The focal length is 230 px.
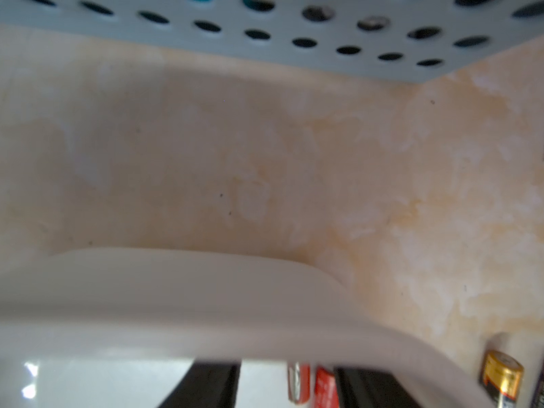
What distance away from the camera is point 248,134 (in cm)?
9.6

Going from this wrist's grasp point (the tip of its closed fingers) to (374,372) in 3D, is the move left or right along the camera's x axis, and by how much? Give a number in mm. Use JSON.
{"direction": "right", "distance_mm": 22}

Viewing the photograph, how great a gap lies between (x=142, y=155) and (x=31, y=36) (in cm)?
5.1

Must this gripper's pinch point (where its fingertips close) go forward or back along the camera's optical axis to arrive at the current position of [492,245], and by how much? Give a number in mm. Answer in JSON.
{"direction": "forward", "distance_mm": 18}

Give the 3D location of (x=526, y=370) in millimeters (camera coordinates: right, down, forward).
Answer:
(150, 91, 127)

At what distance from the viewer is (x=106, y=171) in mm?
94

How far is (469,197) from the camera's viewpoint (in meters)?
0.11

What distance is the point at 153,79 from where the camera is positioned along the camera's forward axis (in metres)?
0.09

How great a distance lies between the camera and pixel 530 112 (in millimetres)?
106

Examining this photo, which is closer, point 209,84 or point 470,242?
point 209,84

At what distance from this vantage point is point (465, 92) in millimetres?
102

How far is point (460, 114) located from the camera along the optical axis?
0.339ft

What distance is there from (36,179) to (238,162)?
0.08 metres

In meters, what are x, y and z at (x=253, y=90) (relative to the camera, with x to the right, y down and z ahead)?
(-0.007, -0.044, 0.094)

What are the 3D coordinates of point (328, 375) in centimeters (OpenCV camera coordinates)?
(2.6, 7.1, 10.1)

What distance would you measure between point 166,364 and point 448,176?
0.508 feet

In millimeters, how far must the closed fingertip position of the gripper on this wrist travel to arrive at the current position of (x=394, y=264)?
61

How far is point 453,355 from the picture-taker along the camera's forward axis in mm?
121

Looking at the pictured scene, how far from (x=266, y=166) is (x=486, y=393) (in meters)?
0.16

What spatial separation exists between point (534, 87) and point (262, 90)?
5.30 inches

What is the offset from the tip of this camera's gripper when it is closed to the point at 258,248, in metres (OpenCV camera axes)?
(-0.012, -0.031, 0.007)

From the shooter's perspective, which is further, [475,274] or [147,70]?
[475,274]

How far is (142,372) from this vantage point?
104mm

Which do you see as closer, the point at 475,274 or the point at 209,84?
the point at 209,84

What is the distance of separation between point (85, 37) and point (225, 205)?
0.08m
